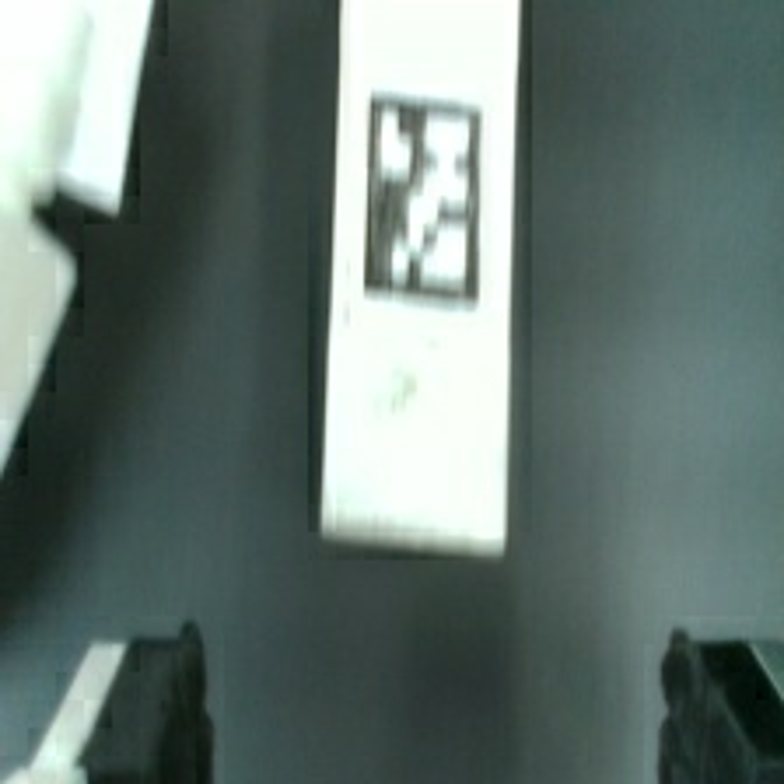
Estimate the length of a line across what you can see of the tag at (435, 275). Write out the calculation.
True span ≈ 3.2 cm
Endpoints: (335, 273), (510, 278)
Span in the image = √((510 − 335)² + (278 − 273)²) = 175 px
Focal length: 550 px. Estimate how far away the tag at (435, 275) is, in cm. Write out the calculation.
Depth = focal length × true span / span in the image = 550 × 3.2 / 175 = 10.1 cm
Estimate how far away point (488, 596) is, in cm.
12.1
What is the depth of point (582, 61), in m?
0.131
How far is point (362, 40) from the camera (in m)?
0.102
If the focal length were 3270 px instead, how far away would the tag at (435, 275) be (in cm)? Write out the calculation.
Depth = focal length × true span / span in the image = 3270 × 3.2 / 175 = 59.8 cm
